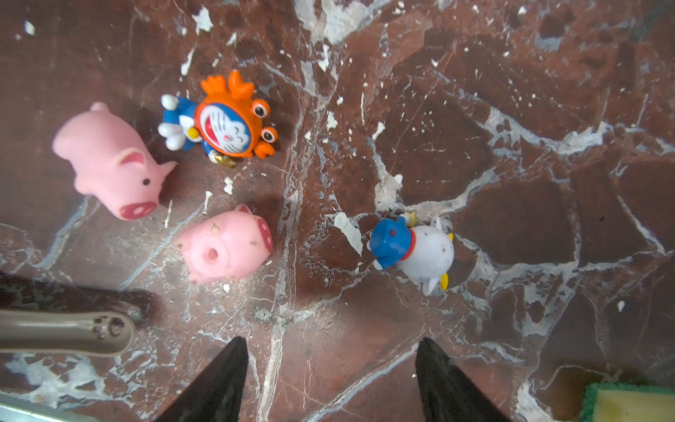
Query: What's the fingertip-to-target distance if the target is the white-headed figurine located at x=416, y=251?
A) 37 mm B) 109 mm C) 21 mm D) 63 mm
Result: D)
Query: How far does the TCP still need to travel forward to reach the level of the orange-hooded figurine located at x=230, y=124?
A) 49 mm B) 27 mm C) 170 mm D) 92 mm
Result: A)
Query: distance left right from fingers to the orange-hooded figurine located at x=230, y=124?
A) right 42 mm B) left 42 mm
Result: B)
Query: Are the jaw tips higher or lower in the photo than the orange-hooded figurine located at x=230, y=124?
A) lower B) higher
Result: A)
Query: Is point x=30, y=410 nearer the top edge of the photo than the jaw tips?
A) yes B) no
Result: B)
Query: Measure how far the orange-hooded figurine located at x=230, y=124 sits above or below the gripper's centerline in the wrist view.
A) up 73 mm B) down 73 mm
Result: A)
